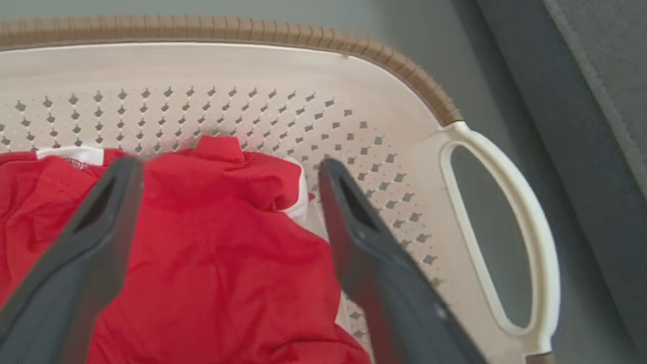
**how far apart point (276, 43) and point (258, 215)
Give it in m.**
about 0.109 m

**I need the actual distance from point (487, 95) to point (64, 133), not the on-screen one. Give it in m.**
about 0.432 m

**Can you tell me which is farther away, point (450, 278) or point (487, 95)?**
point (487, 95)

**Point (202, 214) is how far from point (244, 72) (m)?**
about 0.098 m

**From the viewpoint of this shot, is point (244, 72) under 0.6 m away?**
yes

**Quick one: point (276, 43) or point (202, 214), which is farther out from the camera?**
point (202, 214)

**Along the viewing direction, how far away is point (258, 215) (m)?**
about 0.285 m

